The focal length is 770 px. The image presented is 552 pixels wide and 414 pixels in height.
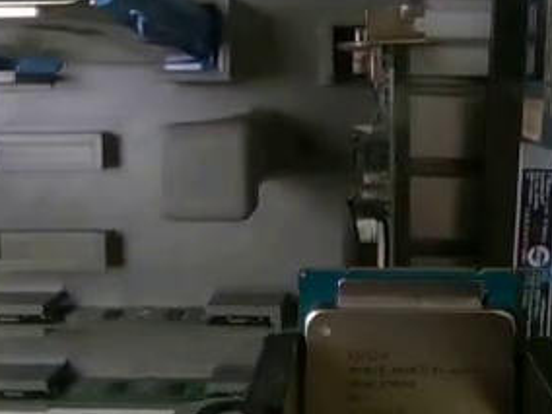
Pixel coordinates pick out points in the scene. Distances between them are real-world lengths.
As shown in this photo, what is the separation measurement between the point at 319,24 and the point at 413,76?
0.166ft

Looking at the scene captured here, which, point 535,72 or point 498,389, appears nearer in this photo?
point 498,389

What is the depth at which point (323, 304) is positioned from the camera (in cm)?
14.3

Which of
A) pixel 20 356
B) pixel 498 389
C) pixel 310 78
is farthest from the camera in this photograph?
pixel 20 356

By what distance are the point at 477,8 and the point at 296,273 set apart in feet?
0.50

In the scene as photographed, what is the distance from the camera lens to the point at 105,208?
377 mm

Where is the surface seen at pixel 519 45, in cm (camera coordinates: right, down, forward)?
(10.9, -7.2, 33.1)

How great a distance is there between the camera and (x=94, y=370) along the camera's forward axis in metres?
0.39

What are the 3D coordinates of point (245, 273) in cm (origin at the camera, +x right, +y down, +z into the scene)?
(-1.4, 3.1, 37.3)

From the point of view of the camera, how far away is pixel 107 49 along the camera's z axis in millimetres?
318

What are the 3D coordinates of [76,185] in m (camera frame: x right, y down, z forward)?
(-0.094, -0.011, 0.374)

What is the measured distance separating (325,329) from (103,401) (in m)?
0.26

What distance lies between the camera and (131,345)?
384 mm

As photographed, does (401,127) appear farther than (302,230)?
No

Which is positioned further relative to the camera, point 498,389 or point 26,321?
point 26,321

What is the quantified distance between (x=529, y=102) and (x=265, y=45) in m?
0.12

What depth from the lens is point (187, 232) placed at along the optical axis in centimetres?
37.4

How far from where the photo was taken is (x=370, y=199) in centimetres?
29.7

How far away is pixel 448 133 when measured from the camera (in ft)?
1.17

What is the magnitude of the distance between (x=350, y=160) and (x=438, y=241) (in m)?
0.06

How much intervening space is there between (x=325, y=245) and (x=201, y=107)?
0.09 meters

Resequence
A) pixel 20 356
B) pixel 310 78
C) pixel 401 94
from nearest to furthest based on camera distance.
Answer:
pixel 401 94, pixel 310 78, pixel 20 356

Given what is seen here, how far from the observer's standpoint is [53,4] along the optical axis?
218mm
